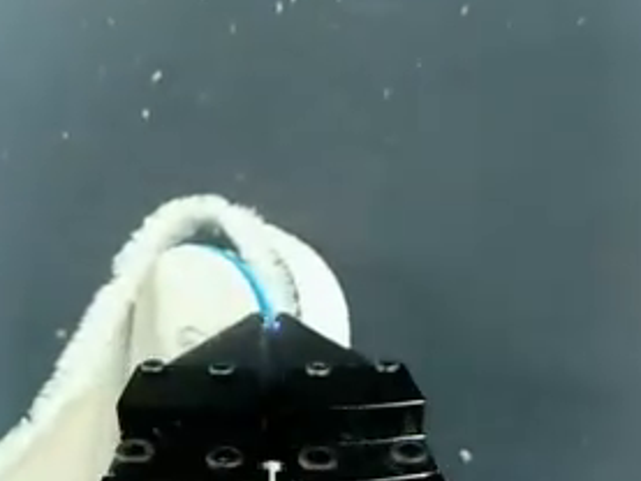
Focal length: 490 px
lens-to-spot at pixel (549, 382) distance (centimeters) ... 16.0
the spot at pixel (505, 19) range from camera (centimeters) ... 17.7
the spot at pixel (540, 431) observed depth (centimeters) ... 15.8
